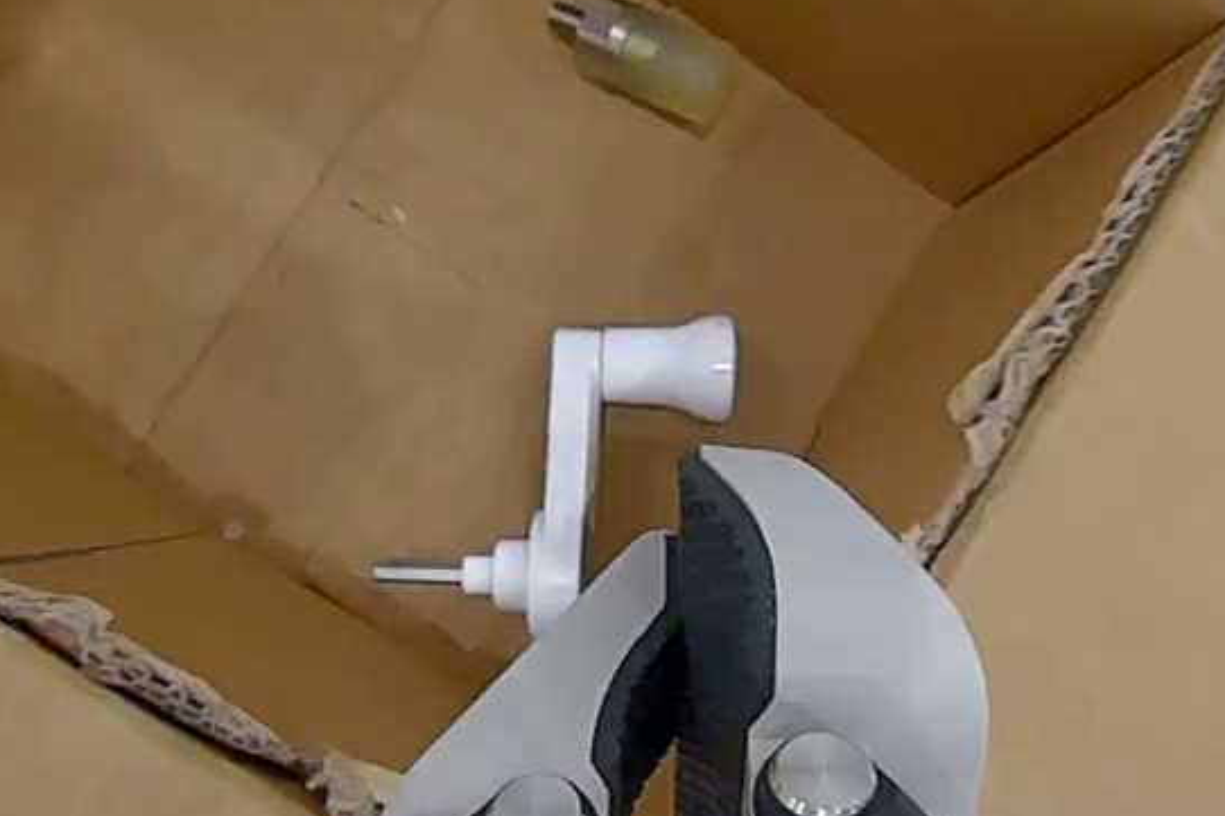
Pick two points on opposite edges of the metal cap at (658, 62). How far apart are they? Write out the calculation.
True size ≈ 6.4 cm
Opposite edges: (549, 9), (728, 96)
Size in the image = √((728 - 549)² + (96 - 9)²) = 199 px
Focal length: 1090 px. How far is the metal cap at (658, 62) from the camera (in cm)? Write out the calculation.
Distance from the camera = focal length · true size / size in the image = 1090 · 6.4 / 199 = 35.1 cm
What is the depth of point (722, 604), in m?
0.11
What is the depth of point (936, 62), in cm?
29.2
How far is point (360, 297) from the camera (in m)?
0.34
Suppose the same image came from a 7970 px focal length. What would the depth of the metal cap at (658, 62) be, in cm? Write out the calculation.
Distance from the camera = focal length · true size / size in the image = 7970 · 6.4 / 199 = 256.3 cm
